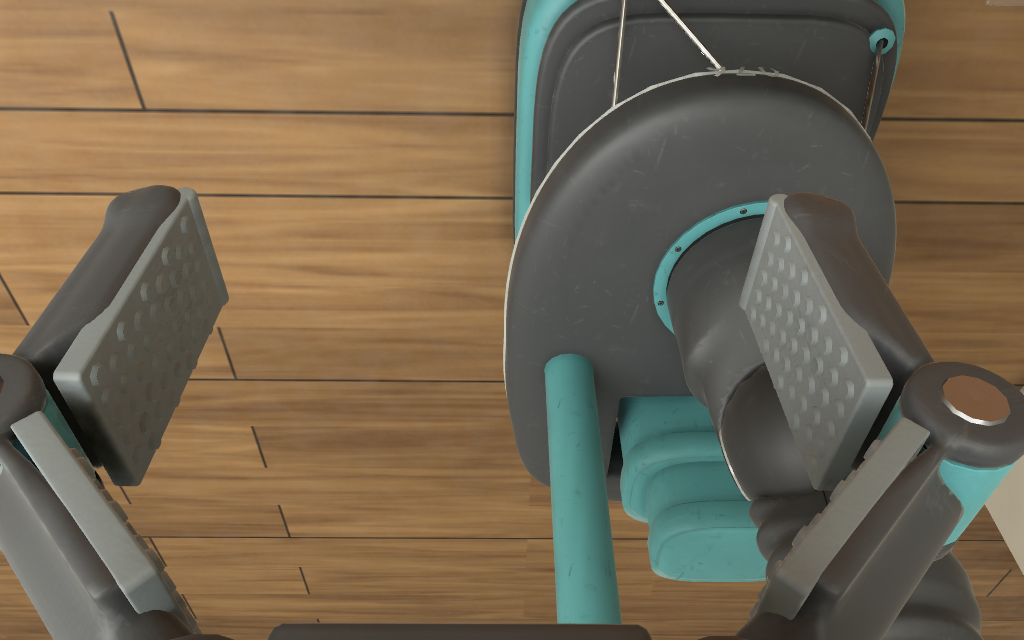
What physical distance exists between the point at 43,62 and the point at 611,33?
0.720m

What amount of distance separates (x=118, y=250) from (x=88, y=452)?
30 mm

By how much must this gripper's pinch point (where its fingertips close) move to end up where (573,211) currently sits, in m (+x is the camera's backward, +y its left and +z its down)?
(-0.503, -0.057, -0.079)

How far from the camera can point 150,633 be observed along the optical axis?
7.7 cm

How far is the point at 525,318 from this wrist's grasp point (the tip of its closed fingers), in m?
0.587

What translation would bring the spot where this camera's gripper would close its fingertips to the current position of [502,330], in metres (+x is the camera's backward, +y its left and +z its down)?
(-1.131, 0.011, 0.031)

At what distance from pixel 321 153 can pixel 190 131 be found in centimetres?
17.4

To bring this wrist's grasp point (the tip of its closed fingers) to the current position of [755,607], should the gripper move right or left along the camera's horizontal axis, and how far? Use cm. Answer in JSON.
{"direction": "right", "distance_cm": 3.3}

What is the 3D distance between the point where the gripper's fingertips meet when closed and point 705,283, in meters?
0.505

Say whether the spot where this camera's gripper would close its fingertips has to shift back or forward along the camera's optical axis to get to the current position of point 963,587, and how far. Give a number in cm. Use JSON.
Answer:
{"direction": "forward", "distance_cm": 28.4}

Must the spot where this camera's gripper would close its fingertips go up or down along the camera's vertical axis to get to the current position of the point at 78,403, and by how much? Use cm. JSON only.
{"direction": "down", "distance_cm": 2.4}

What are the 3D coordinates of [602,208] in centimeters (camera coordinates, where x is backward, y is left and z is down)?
(-63.5, -7.6, -9.4)

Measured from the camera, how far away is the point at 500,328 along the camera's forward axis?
1.263 metres

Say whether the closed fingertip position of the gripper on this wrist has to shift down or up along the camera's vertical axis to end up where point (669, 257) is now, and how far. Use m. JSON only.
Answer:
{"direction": "up", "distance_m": 0.042}

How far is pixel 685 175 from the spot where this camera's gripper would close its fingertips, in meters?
0.510

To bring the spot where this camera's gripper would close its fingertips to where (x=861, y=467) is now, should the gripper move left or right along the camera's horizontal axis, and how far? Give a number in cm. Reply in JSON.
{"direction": "right", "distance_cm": 4.5}

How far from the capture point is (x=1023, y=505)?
1.362m

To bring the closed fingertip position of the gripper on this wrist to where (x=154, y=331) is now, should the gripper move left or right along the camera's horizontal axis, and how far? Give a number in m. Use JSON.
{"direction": "left", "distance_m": 0.049}

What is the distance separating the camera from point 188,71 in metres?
0.958

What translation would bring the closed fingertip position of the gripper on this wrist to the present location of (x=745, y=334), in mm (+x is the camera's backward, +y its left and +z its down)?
(-449, -186, 25)
